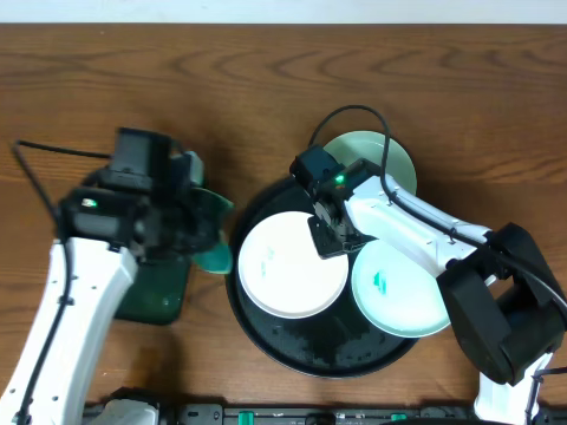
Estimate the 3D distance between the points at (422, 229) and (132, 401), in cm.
42.4
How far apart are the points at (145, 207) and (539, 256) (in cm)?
37.1
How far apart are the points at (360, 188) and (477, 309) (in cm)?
21.2
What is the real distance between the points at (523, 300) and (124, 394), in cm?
49.6
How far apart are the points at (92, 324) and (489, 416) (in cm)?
48.1
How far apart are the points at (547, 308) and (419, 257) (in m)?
0.13
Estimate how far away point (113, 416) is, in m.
0.62
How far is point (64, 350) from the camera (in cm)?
43.7
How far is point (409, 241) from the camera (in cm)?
55.5
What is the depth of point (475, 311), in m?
0.47
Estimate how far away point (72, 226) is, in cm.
49.1
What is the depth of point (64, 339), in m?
0.44
